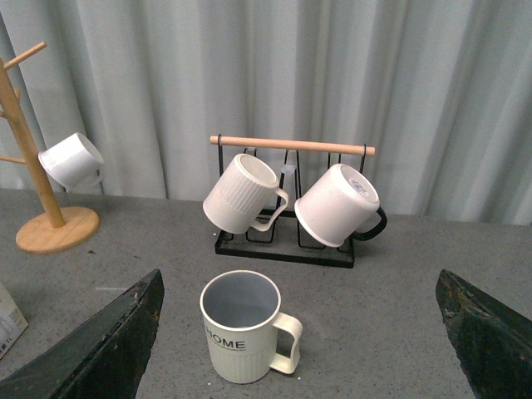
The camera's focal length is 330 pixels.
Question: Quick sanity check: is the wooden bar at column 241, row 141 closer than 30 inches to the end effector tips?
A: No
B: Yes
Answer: B

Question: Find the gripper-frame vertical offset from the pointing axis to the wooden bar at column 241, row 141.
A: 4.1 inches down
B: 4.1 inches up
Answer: A

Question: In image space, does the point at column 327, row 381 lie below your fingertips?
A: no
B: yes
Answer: B

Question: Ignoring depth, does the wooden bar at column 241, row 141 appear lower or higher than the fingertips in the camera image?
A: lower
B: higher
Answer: B

